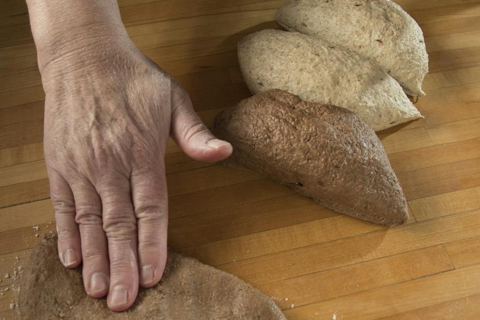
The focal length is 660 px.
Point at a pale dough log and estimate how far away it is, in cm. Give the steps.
Pixel: (323, 76)
Endpoints: (238, 45), (420, 114)
Apparent size = sqrt((420 - 238)^2 + (114 - 45)^2) = 195 px
Physical size: about 15.8 cm
Depth = focal length * physical size / apparent size = 660 * 15.8 / 195 = 53.5 cm
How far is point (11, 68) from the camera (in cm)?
59.1
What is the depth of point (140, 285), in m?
0.464
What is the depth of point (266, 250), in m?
0.511
